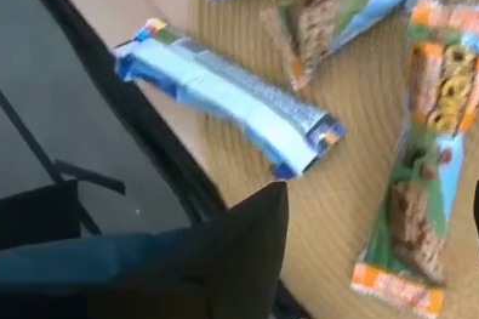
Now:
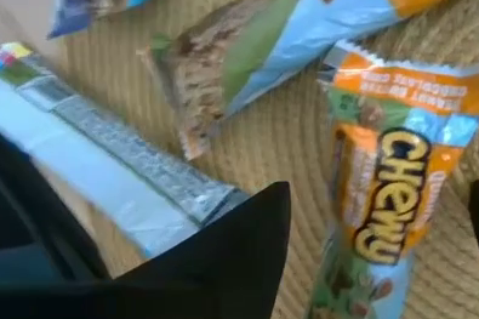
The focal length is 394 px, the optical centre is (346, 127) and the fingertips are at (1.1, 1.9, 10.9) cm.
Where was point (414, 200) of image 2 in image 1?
[467, 89]
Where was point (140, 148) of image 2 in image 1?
[259, 83]
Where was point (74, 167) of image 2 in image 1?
[217, 93]
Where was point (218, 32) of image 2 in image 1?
out of view
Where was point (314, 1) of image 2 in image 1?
out of view
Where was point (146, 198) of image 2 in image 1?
[267, 115]
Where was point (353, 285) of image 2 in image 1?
[425, 154]
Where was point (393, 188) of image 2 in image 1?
[453, 81]
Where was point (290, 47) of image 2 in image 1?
out of view
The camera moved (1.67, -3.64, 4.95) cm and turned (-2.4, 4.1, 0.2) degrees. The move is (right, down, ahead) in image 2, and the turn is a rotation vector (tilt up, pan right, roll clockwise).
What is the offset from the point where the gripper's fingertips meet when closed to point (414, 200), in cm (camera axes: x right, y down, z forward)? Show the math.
Same point in image 1: (467, 89)
Lens distortion: small
Corrected for the turn = (467, 89) rotated by (2.4, -4.1, -0.2) degrees = (437, 73)
Parallax in y = 73 - 200 = -127 px
Pixels from centre = 73 - 127 = -54 px
Depth = (focal length * move down - pixels from centre * move ahead) / parallax = (394 * (-3.64) - (-54) * 4.95) / (-127) = (-1434.16 - (-267.3)) / (-127) = -1166.86 / (-127) = 9.2 cm
Right of the camera = (x - centre x) * depth / focal length = (414 - 346) * 9.2 / 394 = 1.6 cm
Down from the camera = (y - centre y) * depth / focal length = (200 - 127) * 9.2 / 394 = 1.7 cm
From the fingertips = (right, down, depth) - fingertips = (1.6, 1.7, 9.2) - (1.1, 1.9, 10.9) = (0.5, -0.2, -1.7) cm
Between the fingers? yes
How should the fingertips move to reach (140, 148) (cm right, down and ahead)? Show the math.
Same point in image 1: (259, 83)
Lens distortion: small
Corrected for the turn = (259, 83) rotated by (2.4, -4.1, -0.2) degrees = (228, 66)
Parallax in x = 228 - 140 = 88 px
Pixels from centre = 228 - 346 = -118 px
Depth = (focal length * move right - pixels from centre * move ahead) / parallax = (394 * 1.67 - (-118) * 4.95) / 88 = (657.98 - (-584.1)) / 88 = 1242.08 / 88 = 14.1 cm
Right of the camera = (x - centre x) * depth / focal length = (140 - 346) * 14.1 / 394 = -7.4 cm
Down from the camera = (y - centre y) * depth / focal length = (148 - 127) * 14.1 / 394 = 0.8 cm
From the fingertips = (right, down, depth) - fingertips = (-7.4, 0.8, 14.1) - (1.1, 1.9, 10.9) = (-8.5, -1.1, 3.2) cm
Between the fingers? no
